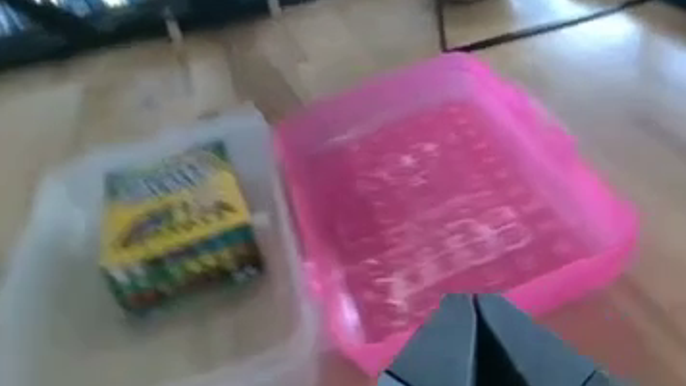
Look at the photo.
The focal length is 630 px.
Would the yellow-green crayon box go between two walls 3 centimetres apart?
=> Nope.
